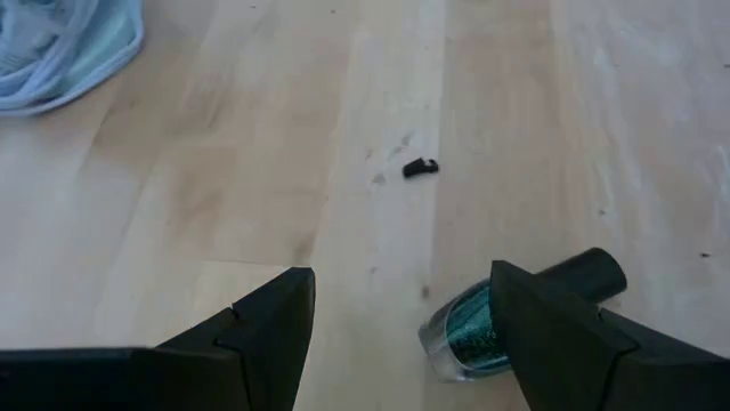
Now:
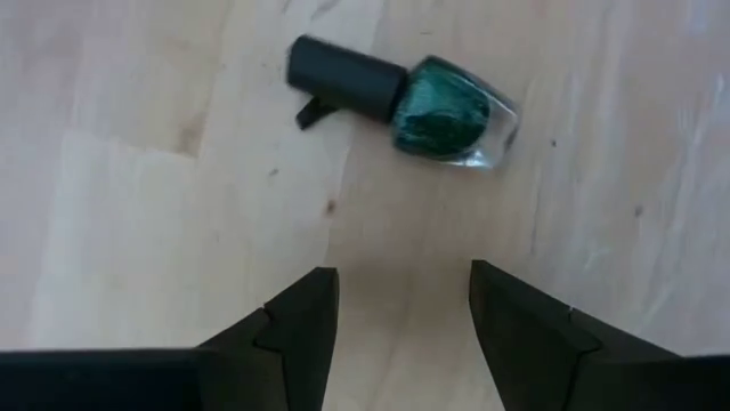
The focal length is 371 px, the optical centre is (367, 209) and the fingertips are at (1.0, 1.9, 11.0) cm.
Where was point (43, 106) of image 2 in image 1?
[190, 242]
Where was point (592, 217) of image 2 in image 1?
[662, 267]
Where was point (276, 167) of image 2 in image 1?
[375, 266]
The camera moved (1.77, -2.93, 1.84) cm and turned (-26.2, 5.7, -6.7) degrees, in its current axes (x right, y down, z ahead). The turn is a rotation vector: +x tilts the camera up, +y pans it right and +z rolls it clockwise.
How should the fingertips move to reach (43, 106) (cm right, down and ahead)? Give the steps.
Same point in image 1: (190, 242)
Lens distortion: small
Corrected for the turn = (190, 242) rotated by (26.2, -5.7, 6.7) degrees = (132, 35)
Disparity in x = 132 - 43 = 89 px
Pixels from centre = 132 - 367 = -235 px
Depth = (focal length · move right - pixels from centre · move ahead) / disparity = (371 · 1.77 - (-235) · 1.84) / 89 = (656.67 - (-432.4)) / 89 = 1089.07 / 89 = 12.2 cm
Right of the camera = (x - centre x) · depth / focal length = (43 - 367) · 12.2 / 371 = -10.7 cm
Down from the camera = (y - centre y) · depth / focal length = (106 - 209) · 12.2 / 371 = -3.4 cm
From the fingertips = (right, down, depth) - fingertips = (-10.7, -3.4, 12.2) - (1.0, 1.9, 11.0) = (-11.7, -5.3, 1.2) cm
Would closing now pinch that exact spot? no
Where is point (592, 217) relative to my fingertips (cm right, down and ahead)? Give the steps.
Same point in image 1: (662, 267)
Lens distortion: small
Corrected for the turn = (662, 267) rotated by (26.2, -5.7, 6.7) degrees = (611, 127)
Disparity in y = 127 - 217 = -90 px
Pixels from centre = 127 - 209 = -82 px
Depth = (focal length · move down - pixels from centre · move ahead) / disparity = (371 · (-2.93) - (-82) · 1.84) / (-90) = (-1087.03 - (-150.88)) / (-90) = -936.15 / (-90) = 10.4 cm
Right of the camera = (x - centre x) · depth / focal length = (592 - 367) · 10.4 / 371 = 6.3 cm
Down from the camera = (y - centre y) · depth / focal length = (217 - 209) · 10.4 / 371 = 0.2 cm
From the fingertips = (right, down, depth) - fingertips = (6.3, 0.2, 10.4) - (1.0, 1.9, 11.0) = (5.3, -1.7, -0.6) cm
Would closing now pinch that exact spot? no
